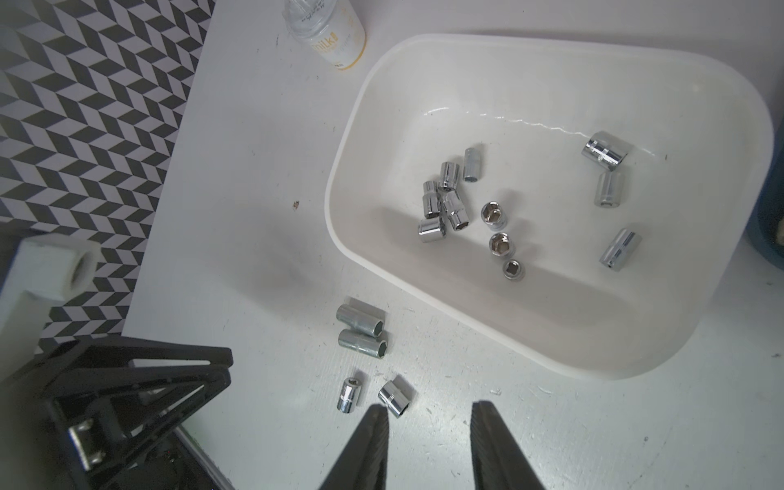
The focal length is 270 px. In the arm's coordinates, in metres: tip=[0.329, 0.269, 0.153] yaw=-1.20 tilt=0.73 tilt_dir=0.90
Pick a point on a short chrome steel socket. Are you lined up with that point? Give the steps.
Short chrome steel socket: at (453, 205)
Spot straight below the gripper: (481, 347)
Offset right in the image ~ -0.018 m
Offset up in the image ~ 0.109 m
Image right, in the arm's axes = (cos(yaw), sin(yaw)) = (cos(-1.20), sin(-1.20)) = (0.362, -0.932)
Image up, in the arm's axes = (-sin(yaw), cos(yaw)) = (0.932, 0.362)
Move = offset right * image right + offset up * image up = -0.018 * (0.362, -0.932) + 0.109 * (0.932, 0.362) = (0.095, 0.056) m
New position = tip + move = (0.329, 0.269) + (0.095, 0.056) = (0.424, 0.325) m
Length of the move = sqrt(0.095**2 + 0.056**2) = 0.110 m
Lined up (within 0.02 m)? 0.110 >= 0.02, so no
